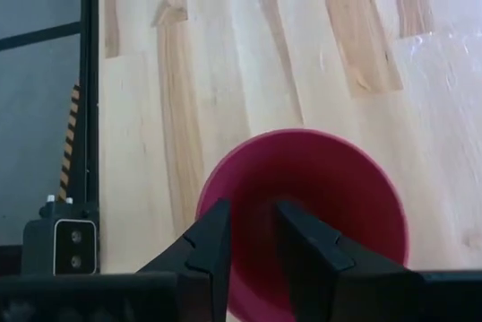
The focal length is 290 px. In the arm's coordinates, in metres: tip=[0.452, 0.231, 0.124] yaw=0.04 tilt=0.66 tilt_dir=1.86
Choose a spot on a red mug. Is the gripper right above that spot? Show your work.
Red mug: pixel (298, 165)
Where the gripper would land: (275, 228)
Offset right in the picture ≈ 0.016 m
Offset up in the picture ≈ 0.024 m
Picture right, in the arm's axes = (cos(yaw), sin(yaw)) = (cos(0.04), sin(0.04)) = (0.999, 0.040)
Picture up, in the arm's axes = (-sin(yaw), cos(yaw)) = (-0.040, 0.999)
Move = offset right · picture right + offset up · picture up = 0.016 · (0.999, 0.040) + 0.024 · (-0.040, 0.999) = (0.015, 0.025) m
Goal = tip + move = (0.452, 0.231) + (0.015, 0.025) = (0.467, 0.256) m
Length of the move = √(0.015² + 0.025²) = 0.029 m
Lined up (within 0.02 m)? 0.029 ≥ 0.02, so no
